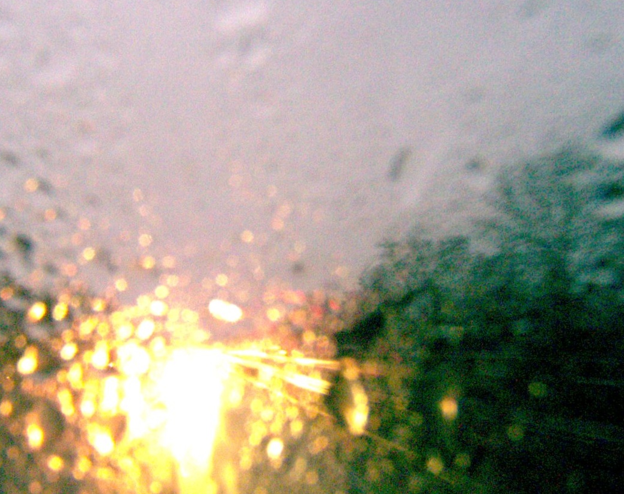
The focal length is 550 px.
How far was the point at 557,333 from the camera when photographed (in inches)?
1303

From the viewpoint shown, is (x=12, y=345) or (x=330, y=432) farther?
(x=12, y=345)

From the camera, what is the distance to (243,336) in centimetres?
6169

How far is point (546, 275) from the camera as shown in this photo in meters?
33.6

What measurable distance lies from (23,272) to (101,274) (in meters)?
34.1

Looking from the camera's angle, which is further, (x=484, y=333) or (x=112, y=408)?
(x=484, y=333)

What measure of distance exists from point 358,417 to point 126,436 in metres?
4.57

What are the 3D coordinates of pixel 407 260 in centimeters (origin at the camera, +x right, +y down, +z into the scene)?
(718, 145, 4863)

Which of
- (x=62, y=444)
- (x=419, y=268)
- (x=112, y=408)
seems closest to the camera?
(x=62, y=444)

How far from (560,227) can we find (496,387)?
26153 mm

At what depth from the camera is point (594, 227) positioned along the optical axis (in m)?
30.2

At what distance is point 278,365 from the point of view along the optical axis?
22.6 m

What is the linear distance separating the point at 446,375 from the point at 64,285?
56332 mm

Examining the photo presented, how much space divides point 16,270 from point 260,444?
29.5 metres

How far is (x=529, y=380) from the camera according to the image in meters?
7.61

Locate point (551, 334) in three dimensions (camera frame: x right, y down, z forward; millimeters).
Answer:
(12316, 5031, 32907)

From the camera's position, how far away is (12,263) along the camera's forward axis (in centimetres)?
3227

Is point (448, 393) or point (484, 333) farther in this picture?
point (484, 333)

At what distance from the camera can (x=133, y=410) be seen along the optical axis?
531 inches

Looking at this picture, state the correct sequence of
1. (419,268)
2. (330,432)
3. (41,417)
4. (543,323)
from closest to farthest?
(330,432), (41,417), (543,323), (419,268)

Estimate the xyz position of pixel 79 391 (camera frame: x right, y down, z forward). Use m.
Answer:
(-9.27, 5.62, 19.90)

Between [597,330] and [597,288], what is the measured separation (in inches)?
95.1

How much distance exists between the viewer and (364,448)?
8631 mm
